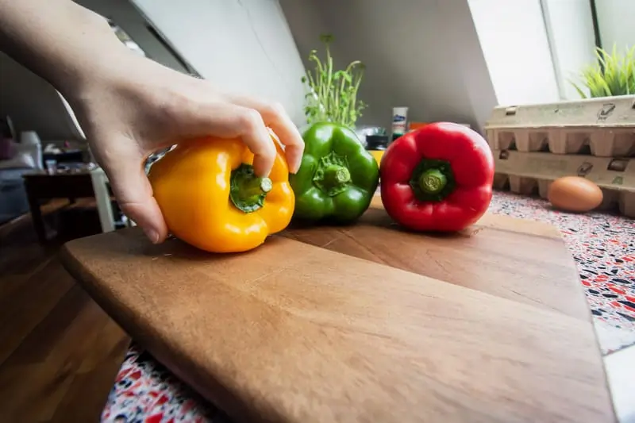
the red bell pepper located at (x=437, y=178) width (real):
8.6 centimeters.
width of the green bell pepper located at (x=333, y=175) in scene:
8.2 centimeters.
width of the yellow bell pepper located at (x=221, y=195):
9.5 centimeters.
